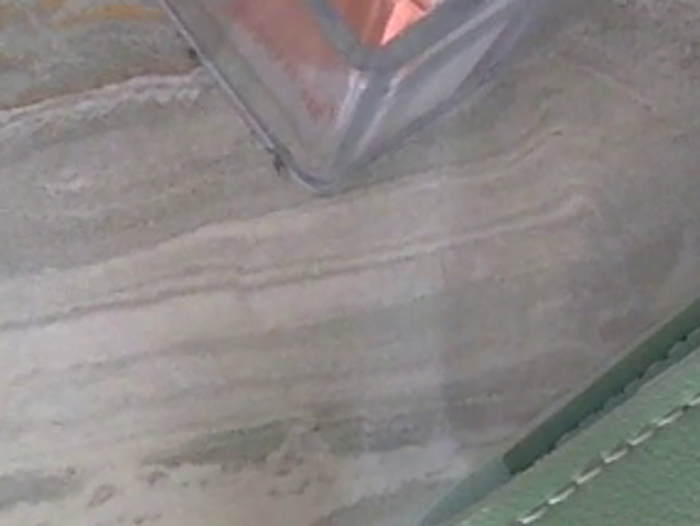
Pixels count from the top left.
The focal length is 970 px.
If you measured from the camera, would the marble tabletop at pixel [25, 377] or the spot at pixel [362, 15] be closer? I'd say the spot at pixel [362, 15].
Let me know the depth of the spot at pixel [109, 148]. Somewhere near 10.2 cm.
Quick one: depth of the spot at pixel [647, 352]? That's 9.8 cm.
Guess how far the spot at pixel [119, 396] is from the lens. Approximately 9.9 cm.
